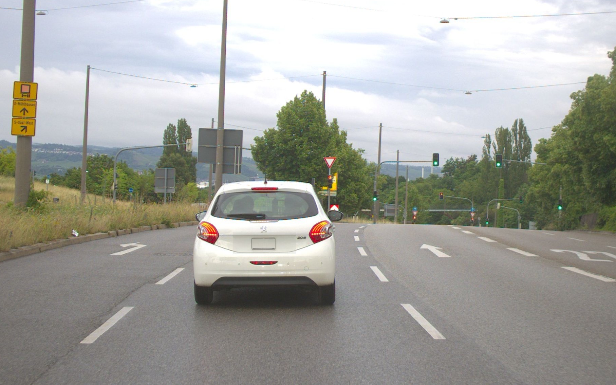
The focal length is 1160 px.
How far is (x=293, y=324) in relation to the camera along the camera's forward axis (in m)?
12.2

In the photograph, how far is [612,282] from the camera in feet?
57.0

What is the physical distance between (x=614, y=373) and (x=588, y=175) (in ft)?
186

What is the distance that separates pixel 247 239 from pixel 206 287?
0.68m

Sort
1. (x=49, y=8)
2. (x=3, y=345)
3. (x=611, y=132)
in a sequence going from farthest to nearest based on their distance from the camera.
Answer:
1. (x=611, y=132)
2. (x=49, y=8)
3. (x=3, y=345)

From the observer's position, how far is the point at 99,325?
12.0m

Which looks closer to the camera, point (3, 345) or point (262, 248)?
point (3, 345)

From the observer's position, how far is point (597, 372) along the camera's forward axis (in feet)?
30.3

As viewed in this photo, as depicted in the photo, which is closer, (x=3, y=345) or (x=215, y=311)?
(x=3, y=345)

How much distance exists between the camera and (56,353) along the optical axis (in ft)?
32.7

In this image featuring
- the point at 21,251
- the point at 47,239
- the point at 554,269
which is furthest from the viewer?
the point at 47,239

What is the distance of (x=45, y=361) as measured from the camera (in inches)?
382

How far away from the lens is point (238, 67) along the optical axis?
6044 centimetres

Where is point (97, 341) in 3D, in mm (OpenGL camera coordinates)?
(-1962, -1379, -10871)

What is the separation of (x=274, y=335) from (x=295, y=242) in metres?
1.66

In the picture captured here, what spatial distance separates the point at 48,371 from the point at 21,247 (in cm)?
1331

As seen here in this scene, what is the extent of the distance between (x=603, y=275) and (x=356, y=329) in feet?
27.4

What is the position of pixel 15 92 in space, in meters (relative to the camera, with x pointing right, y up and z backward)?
(-7.37, 2.50, -29.30)

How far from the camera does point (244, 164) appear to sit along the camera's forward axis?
60805 mm

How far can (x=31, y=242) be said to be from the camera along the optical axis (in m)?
23.3

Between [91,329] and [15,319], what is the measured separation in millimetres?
1289

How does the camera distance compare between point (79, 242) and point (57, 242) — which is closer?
point (57, 242)

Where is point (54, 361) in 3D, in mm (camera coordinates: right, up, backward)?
(-2106, -1395, -9680)
